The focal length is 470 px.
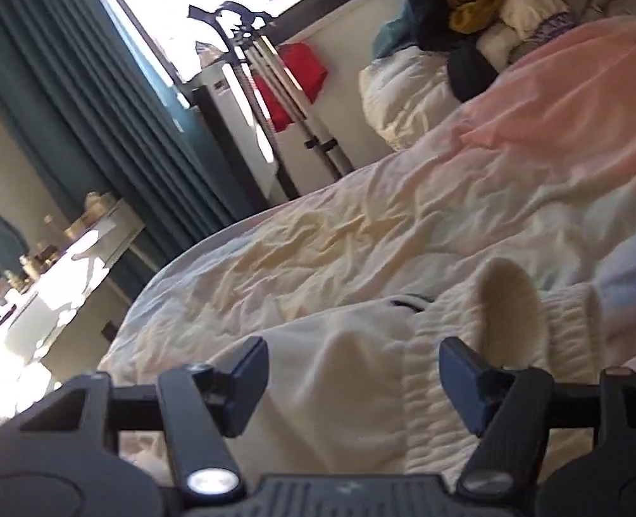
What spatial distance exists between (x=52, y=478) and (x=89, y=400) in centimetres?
2.6

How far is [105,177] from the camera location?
202.7cm

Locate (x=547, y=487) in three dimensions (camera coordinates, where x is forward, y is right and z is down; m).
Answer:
(0.053, 0.031, 0.032)

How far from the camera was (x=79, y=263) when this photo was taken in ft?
4.952

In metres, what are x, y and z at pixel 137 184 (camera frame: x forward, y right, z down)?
(2.003, -0.819, -0.326)

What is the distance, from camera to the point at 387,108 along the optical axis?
34.69 inches

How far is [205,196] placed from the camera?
2088 millimetres

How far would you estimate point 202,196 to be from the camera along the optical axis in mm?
2094

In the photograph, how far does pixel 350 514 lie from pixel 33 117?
2335 millimetres

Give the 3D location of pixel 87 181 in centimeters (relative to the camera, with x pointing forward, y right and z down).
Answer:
(198.9, -108.2, -34.3)

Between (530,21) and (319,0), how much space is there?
921 mm

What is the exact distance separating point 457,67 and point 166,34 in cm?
141.3

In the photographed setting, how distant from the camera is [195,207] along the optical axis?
6.925ft

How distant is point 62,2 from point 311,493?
225.8 centimetres

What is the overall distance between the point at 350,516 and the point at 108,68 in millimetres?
2157

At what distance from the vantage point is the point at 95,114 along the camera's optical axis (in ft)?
6.192

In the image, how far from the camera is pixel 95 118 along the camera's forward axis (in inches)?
74.57

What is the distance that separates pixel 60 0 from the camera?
1623 mm
